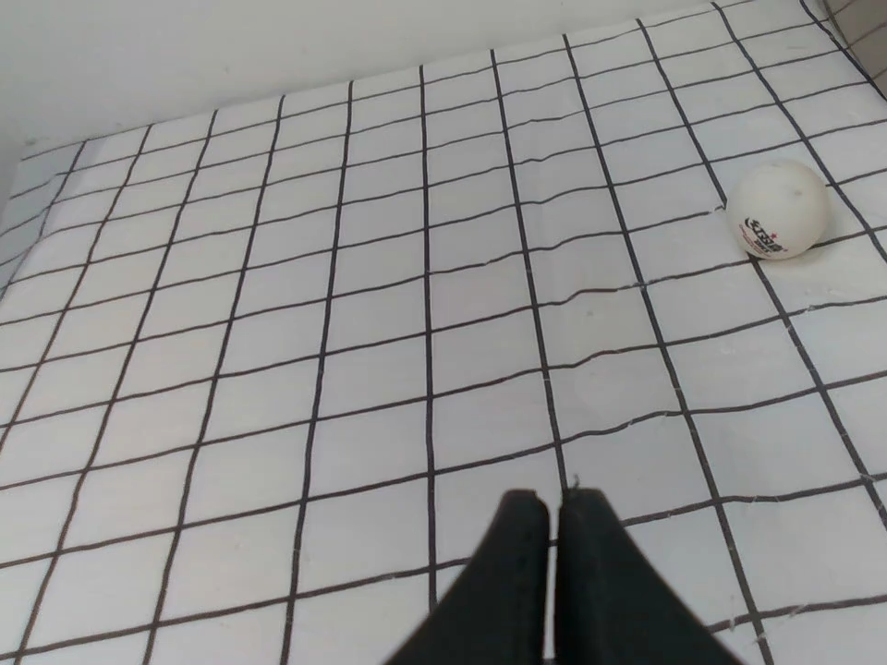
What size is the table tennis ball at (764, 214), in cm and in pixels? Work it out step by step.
Real size ≈ 3.8 cm
Edges: (730, 226), (826, 194)
Apparent size = √((826 - 730)² + (226 - 194)²) = 101 px
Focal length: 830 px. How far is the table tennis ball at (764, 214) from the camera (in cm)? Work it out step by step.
Depth = focal length · real size / apparent size = 830 · 3.8 / 101 = 31.2 cm
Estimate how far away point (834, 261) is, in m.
0.336
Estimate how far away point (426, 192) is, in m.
0.434
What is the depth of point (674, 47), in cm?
49.9
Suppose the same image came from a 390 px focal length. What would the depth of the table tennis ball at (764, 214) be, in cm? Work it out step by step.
Depth = focal length · real size / apparent size = 390 · 3.8 / 101 = 14.7 cm
